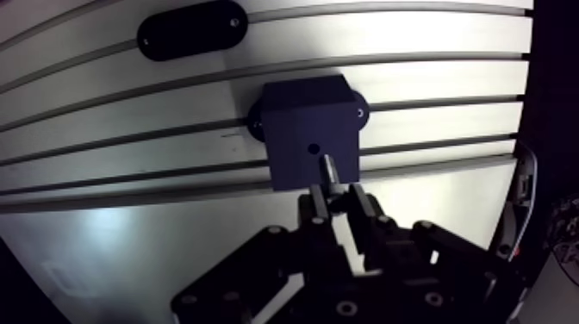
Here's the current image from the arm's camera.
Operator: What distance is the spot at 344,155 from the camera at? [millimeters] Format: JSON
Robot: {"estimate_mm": 263}
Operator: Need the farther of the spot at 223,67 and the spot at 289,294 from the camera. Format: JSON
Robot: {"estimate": "spot at 289,294"}
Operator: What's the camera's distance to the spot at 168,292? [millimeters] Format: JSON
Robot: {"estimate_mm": 470}
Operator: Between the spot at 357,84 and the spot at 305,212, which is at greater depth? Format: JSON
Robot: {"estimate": "spot at 357,84"}
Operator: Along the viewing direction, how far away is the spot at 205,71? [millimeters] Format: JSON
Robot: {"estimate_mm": 298}
